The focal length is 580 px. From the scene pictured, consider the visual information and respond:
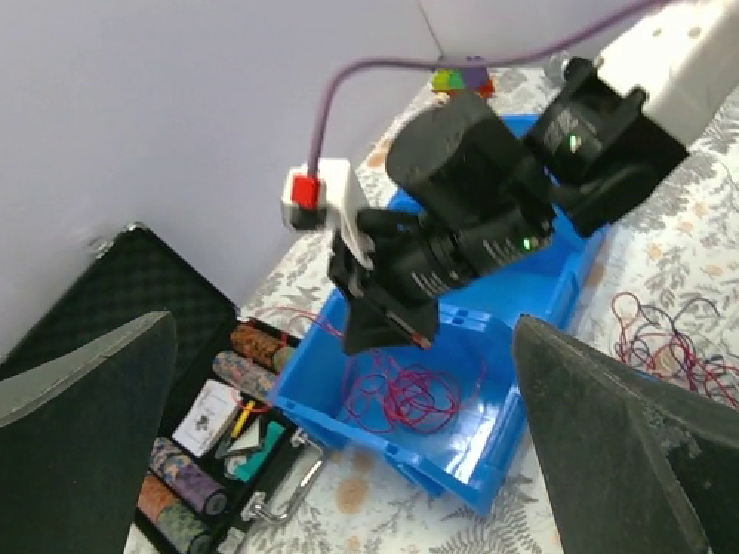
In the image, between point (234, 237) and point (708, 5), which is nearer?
point (708, 5)

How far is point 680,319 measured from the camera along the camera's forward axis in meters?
0.603

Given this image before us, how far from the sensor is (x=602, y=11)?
0.871m

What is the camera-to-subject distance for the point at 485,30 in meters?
1.030

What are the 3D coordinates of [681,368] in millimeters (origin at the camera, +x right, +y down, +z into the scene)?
(303, 88, 574)

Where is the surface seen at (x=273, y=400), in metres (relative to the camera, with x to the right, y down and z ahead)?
(-0.104, 0.132, 0.626)

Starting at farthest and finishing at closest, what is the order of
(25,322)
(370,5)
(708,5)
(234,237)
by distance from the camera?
(370,5)
(234,237)
(25,322)
(708,5)

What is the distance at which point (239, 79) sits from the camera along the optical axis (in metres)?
0.846

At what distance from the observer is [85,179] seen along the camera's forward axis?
729 millimetres

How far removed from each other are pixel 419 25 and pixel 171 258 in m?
0.646

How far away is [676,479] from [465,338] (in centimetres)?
52.1

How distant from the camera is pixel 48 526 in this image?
0.288 ft

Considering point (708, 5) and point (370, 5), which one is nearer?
point (708, 5)

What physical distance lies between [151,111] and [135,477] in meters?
0.738

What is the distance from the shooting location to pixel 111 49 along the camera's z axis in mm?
712

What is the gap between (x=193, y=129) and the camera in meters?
0.815

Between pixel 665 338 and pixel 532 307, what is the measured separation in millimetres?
145

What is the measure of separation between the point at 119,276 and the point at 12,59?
284mm

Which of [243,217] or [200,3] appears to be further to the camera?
[243,217]

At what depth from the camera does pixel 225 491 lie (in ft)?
2.252

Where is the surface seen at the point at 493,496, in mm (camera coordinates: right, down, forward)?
(117, 207, 557)

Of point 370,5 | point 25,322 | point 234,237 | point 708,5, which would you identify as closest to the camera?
point 708,5

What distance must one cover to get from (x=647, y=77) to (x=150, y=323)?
0.305 metres
